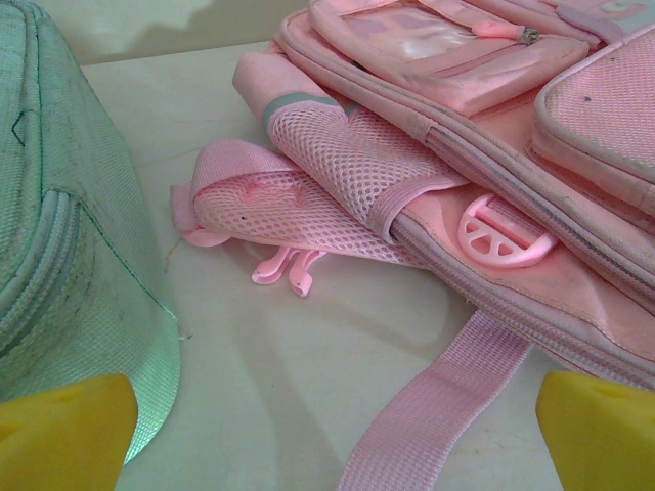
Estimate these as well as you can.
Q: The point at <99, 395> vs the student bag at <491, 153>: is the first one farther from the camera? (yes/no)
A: no
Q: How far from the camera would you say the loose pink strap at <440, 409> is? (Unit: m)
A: 0.142 m
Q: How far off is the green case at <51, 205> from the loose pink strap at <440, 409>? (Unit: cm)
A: 14.2 cm
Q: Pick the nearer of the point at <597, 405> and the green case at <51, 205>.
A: the point at <597, 405>
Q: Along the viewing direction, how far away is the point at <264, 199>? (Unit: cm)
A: 18.9 cm
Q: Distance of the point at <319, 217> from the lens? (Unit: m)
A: 0.180 m
